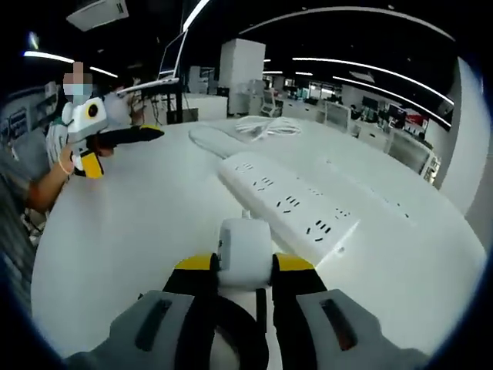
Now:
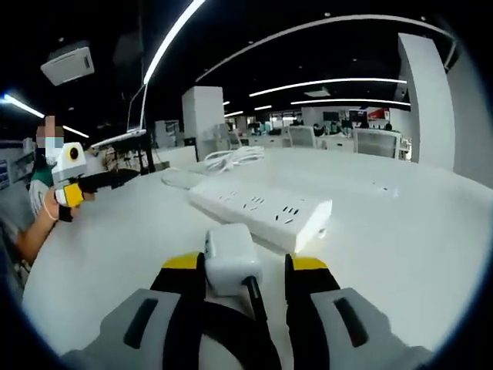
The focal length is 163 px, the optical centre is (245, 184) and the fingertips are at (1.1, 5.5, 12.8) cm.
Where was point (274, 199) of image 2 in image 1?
[309, 206]
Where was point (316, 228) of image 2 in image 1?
[338, 247]
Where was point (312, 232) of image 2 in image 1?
[334, 251]
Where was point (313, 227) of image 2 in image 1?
[337, 247]
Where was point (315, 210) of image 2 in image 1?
[345, 234]
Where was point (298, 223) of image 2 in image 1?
[327, 245]
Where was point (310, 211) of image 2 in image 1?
[341, 235]
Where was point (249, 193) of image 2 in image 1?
[285, 189]
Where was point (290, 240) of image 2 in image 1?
[315, 259]
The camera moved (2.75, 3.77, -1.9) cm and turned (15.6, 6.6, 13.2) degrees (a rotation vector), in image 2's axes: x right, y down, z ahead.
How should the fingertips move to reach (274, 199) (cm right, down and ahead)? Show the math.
Same point in image 1: (309, 206)
Lens distortion: small
Without the rotation = (309, 206) rotated by (-15.6, -6.6, -13.2) degrees = (300, 238)
Shift in y = 238 - 199 = 39 px
Pixels from centre = 238 - 184 = 54 px
Depth = (focal length * move down - pixels from centre * move ahead) / shift = (163 * 3.77 - 54 * (-1.9)) / 39 = (614.51 - (-102.6)) / 39 = 717.11 / 39 = 18.4 cm
Right of the camera = (x - centre x) * depth / focal length = (274 - 245) * 18.4 / 163 = 3.3 cm
Down from the camera = (y - centre y) * depth / focal length = (199 - 184) * 18.4 / 163 = 1.7 cm
From the fingertips = (right, down, depth) - fingertips = (3.3, 1.7, 18.4) - (1.1, 5.5, 12.8) = (2.2, -3.8, 5.6) cm
Would closing now pinch that exact spot? no
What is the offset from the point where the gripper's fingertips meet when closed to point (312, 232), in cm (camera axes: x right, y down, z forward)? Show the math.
Same point in image 1: (334, 251)
Lens distortion: too large to triangulate
Depth ≈ 15.0 cm
Right of the camera ≈ 6.8 cm
Down from the camera ≈ 4.8 cm
From the fingertips = (right, down, depth) - fingertips = (6.8, 4.8, 15.0) - (1.1, 5.5, 12.8) = (5.7, -0.7, 2.2) cm
Would closing now pinch that exact spot? no
